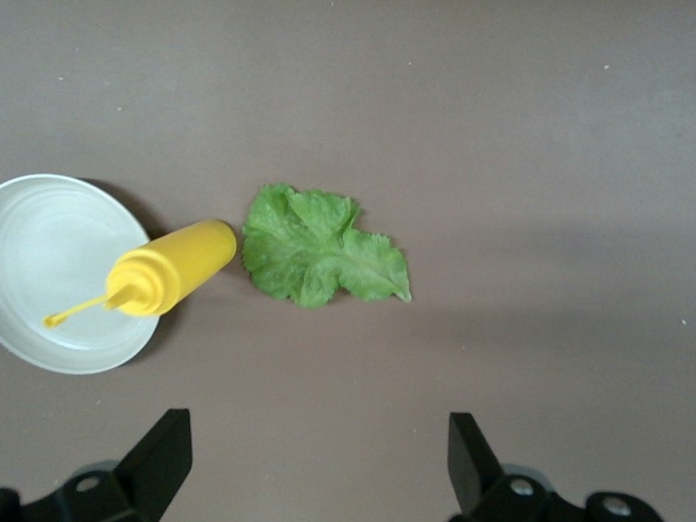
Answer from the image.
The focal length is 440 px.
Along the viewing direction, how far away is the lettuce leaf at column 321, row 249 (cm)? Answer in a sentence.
It's about 41.2 cm away.

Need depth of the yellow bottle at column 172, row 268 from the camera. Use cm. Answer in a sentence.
Its depth is about 29.5 cm.

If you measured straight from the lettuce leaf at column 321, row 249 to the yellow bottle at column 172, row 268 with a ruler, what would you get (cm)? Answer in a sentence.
My estimate is 15.1 cm.

